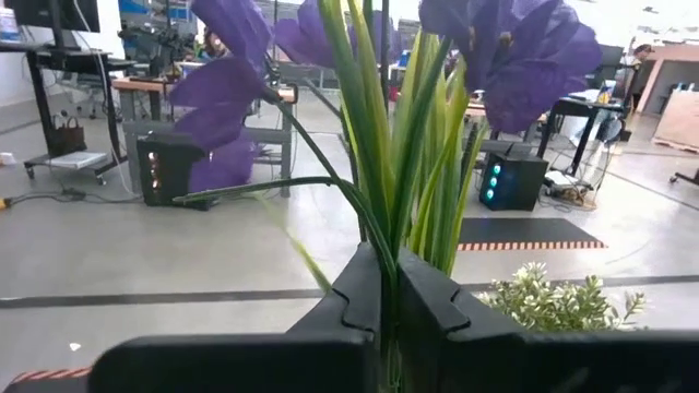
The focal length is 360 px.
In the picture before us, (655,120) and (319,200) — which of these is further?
(655,120)

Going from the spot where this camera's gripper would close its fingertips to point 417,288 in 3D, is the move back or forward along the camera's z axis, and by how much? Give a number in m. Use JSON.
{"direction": "back", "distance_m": 0.034}

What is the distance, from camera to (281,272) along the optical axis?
6.546 ft

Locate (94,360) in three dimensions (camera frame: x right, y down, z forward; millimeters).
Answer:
(-1014, 633, 1350)

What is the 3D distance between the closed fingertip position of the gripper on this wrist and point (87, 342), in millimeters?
1812

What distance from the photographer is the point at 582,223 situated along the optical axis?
3.121 metres

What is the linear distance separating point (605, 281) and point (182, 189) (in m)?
2.941

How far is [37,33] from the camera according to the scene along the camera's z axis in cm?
244.4

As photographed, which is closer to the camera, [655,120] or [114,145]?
[114,145]

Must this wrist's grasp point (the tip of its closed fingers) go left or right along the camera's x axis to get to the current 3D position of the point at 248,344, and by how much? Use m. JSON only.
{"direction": "left", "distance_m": 0.021}

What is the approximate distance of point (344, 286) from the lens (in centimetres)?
7.5

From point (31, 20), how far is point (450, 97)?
342.2 centimetres

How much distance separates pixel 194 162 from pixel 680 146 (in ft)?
19.323

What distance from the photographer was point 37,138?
11.316 ft

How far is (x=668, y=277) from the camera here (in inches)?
95.43

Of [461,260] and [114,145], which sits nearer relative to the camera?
[461,260]

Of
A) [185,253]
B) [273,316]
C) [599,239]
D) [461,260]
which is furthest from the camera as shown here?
[599,239]

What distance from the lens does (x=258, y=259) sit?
2.082 m

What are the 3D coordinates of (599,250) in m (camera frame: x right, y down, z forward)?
(1.856, 0.408, 2.678)

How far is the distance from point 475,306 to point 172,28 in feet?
11.386

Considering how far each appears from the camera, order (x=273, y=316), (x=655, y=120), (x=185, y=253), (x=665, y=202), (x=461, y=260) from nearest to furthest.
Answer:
(x=273, y=316)
(x=185, y=253)
(x=461, y=260)
(x=665, y=202)
(x=655, y=120)

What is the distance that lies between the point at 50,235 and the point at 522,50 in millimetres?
2736

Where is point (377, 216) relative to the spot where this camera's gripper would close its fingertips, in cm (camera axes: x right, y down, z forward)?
(-0.5, -1.3, -1.1)

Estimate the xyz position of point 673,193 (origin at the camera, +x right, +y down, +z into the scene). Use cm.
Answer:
(373.6, -4.1, 412.0)

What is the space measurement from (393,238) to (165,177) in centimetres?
273.8

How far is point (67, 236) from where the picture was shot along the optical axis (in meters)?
2.083

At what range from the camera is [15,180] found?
103.09 inches
